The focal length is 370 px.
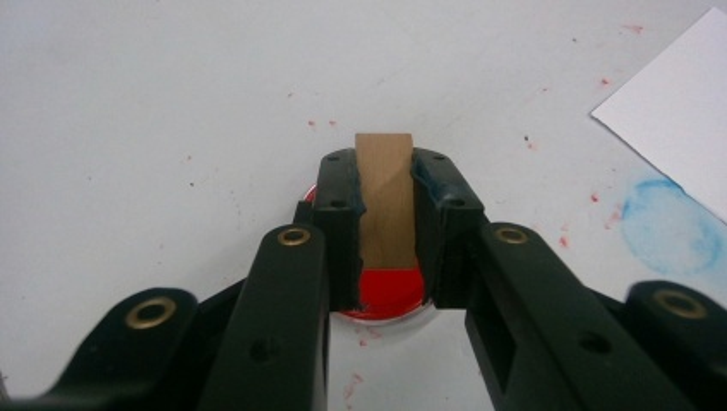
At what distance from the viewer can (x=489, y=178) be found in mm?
196

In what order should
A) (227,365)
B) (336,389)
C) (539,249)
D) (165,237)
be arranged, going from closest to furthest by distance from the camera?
(227,365) < (539,249) < (336,389) < (165,237)

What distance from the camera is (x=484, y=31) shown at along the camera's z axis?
22.6 centimetres

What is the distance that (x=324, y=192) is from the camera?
9.0 centimetres

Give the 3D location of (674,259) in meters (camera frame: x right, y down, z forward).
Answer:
(0.150, 0.026, 0.178)

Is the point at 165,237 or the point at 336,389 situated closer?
the point at 336,389

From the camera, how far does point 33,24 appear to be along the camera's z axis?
0.249 metres

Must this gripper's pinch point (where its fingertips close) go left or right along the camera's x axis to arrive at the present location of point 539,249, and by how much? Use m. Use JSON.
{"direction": "right", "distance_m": 0.031}

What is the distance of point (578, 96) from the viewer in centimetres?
20.8

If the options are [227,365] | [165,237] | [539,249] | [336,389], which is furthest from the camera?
[165,237]

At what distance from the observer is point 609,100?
206 mm

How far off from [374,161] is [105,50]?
0.758 ft

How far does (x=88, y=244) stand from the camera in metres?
0.197

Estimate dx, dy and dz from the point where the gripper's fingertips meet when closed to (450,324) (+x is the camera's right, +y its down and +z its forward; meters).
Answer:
(0.036, 0.060, 0.066)

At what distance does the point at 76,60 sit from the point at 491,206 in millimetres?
271

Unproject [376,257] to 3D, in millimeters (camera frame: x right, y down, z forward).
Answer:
(4, 15, 105)

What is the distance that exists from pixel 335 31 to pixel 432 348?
0.631 ft

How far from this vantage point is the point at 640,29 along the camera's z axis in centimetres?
21.9

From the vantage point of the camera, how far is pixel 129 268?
0.191 meters

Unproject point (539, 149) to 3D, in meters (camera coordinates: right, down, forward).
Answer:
(0.094, -0.030, 0.200)

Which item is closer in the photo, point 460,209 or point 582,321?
point 582,321

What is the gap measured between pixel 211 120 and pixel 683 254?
10.11 inches

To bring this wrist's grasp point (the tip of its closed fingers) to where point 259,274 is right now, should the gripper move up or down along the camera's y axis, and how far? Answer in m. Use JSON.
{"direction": "down", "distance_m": 0.017}

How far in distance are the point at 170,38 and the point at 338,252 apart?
0.748 feet

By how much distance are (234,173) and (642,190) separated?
21.5 centimetres

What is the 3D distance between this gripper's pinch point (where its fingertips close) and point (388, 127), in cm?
10.9

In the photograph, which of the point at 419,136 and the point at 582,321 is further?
the point at 419,136
